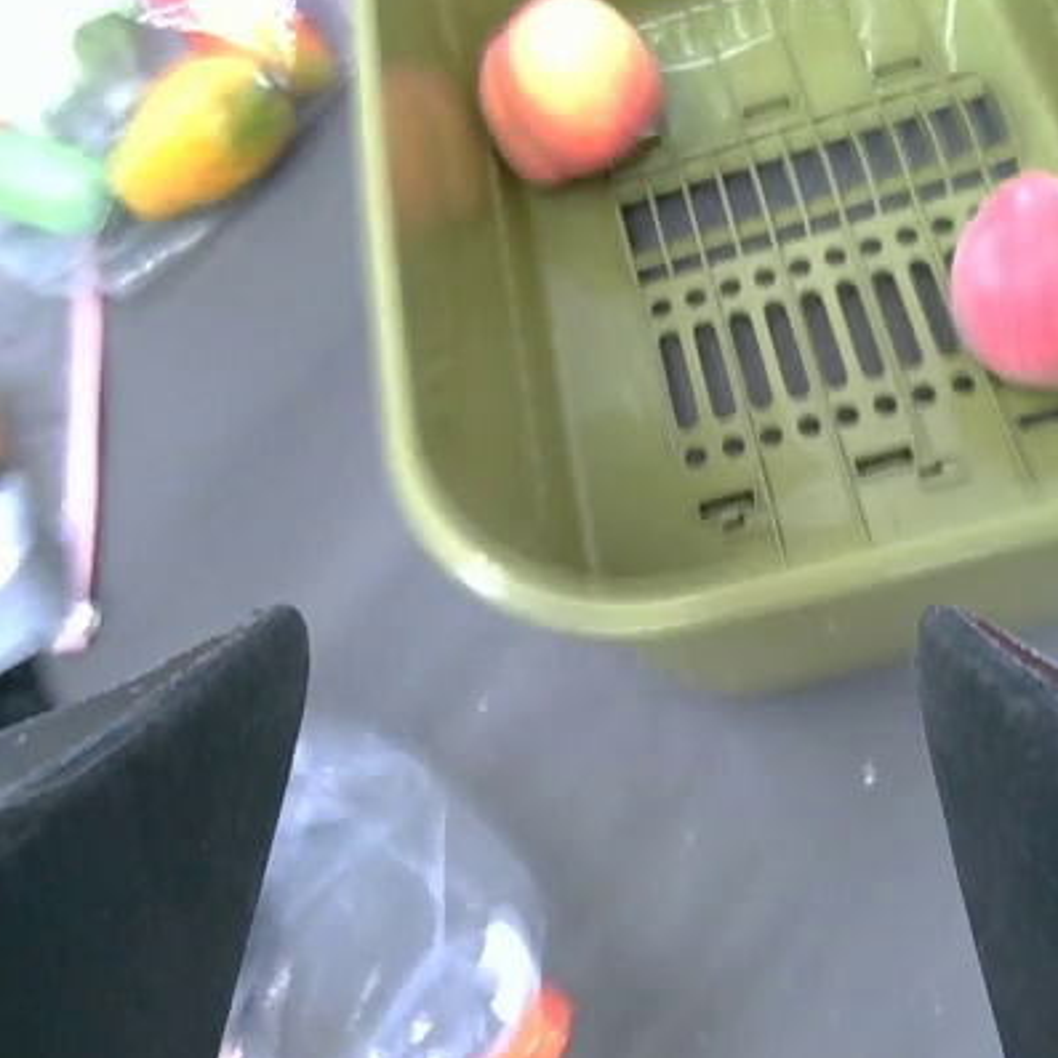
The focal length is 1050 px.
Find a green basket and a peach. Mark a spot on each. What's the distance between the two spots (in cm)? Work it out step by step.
Green basket: at (694, 425), depth ~ 43.8 cm
Peach: at (568, 83), depth ~ 45.1 cm
Gap across the image ~ 15.8 cm
Depth gap = 45.1 - 43.8 = 1.3 cm
Distance = sqrt(gap across the image**2 + depth gap**2) = sqrt(15.8**2 + 1.3**2) = 15.9 cm
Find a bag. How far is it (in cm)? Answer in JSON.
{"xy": [390, 998], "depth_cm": 38.6}
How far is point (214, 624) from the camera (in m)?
0.474
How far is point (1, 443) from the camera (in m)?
0.533
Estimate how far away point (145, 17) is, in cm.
56.3
